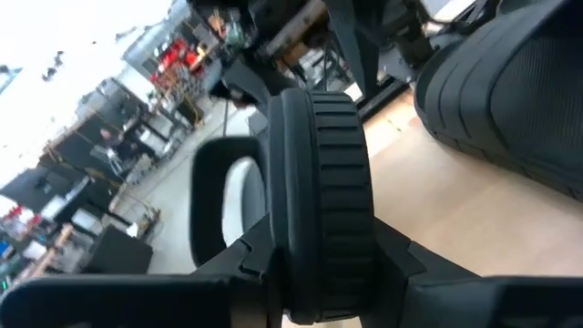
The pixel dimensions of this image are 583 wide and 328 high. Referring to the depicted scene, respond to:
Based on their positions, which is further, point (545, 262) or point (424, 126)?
point (424, 126)

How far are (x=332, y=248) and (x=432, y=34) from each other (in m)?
0.633

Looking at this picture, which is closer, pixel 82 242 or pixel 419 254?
pixel 419 254

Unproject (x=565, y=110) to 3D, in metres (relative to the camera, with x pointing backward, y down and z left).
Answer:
(-0.167, -0.032, -0.155)

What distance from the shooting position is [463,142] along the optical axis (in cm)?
21.7

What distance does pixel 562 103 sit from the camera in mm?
170

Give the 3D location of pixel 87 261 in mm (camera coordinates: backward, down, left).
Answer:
(-2808, 910, 1978)

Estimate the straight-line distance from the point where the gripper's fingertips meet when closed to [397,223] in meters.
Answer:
0.140

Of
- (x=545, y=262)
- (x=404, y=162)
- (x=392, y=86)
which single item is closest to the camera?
(x=545, y=262)

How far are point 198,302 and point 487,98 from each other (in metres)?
0.212

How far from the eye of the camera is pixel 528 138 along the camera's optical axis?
6.72 inches

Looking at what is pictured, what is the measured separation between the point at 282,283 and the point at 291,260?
0.034ft

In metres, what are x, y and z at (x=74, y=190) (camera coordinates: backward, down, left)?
(-3.520, 0.295, 2.643)

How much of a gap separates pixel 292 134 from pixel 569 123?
17.3 cm

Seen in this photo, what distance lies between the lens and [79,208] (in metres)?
3.537

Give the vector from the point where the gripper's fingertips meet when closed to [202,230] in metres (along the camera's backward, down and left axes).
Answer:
(-0.091, 0.025, 0.072)

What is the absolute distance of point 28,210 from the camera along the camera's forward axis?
3.230 m

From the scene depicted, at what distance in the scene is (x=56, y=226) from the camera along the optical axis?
3.259 meters

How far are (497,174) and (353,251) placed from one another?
179 millimetres

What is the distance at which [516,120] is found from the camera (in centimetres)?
18.3

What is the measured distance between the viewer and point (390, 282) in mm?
66

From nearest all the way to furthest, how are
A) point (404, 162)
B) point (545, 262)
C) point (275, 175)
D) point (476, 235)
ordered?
point (275, 175)
point (545, 262)
point (476, 235)
point (404, 162)

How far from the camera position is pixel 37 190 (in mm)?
3294

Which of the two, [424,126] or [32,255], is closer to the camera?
[424,126]

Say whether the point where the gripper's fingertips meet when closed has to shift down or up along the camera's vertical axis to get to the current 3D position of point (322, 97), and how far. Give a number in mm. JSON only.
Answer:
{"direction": "up", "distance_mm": 40}

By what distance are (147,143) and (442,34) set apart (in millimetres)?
5000

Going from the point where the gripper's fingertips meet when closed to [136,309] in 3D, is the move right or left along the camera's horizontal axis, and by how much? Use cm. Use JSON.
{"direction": "left", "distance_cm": 2.9}
